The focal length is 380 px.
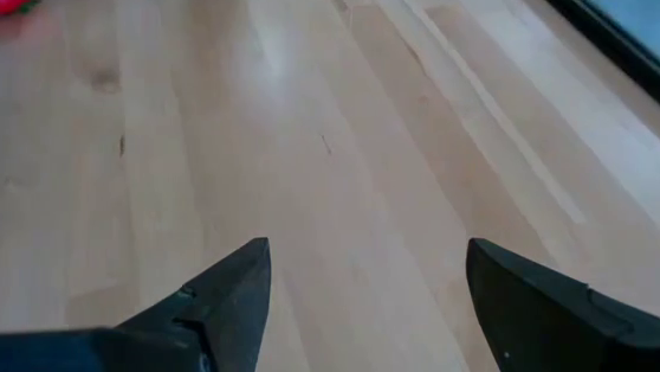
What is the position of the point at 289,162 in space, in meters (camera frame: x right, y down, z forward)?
(-0.034, -0.019, 0.318)

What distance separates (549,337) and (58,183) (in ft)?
1.148

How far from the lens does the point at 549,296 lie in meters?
0.072

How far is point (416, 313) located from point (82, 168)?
28.4 cm

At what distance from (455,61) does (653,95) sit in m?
0.189

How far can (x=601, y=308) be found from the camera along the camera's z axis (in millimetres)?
67

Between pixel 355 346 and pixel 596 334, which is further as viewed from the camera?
pixel 355 346

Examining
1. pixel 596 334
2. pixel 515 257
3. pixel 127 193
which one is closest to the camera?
pixel 596 334

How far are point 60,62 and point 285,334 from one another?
355 millimetres

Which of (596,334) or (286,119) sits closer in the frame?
(596,334)

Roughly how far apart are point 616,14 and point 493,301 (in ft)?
1.619

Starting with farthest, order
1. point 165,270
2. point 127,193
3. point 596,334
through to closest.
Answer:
point 127,193 > point 165,270 > point 596,334

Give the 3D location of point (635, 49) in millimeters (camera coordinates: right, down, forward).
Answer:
(307, -137, 384)

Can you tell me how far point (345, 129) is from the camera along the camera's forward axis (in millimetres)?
340

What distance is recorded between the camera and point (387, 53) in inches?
15.64

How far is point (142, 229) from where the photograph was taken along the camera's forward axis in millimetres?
283

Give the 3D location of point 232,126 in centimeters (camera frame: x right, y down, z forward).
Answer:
(-8.6, -5.2, 34.0)

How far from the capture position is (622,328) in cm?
6.0

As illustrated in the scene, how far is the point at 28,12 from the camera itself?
432 millimetres

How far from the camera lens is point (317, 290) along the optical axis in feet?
0.848

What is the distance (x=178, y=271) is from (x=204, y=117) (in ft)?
0.476

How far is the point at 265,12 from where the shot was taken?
0.436 meters

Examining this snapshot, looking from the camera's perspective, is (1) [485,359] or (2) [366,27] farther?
(2) [366,27]
